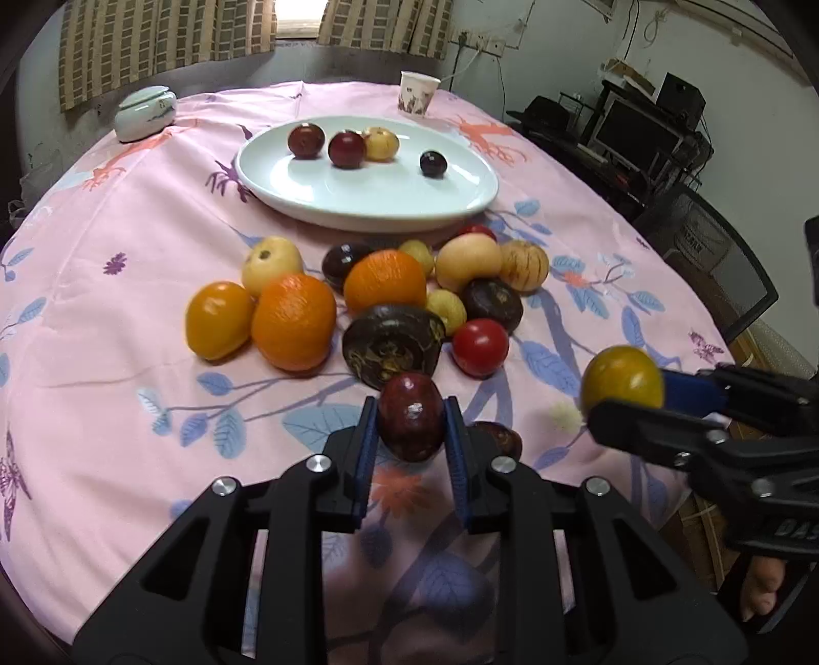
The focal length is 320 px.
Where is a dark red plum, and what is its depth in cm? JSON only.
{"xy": [410, 423], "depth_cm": 10.1}
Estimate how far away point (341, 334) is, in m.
0.171
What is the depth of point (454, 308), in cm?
17.4
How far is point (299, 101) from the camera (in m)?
0.456
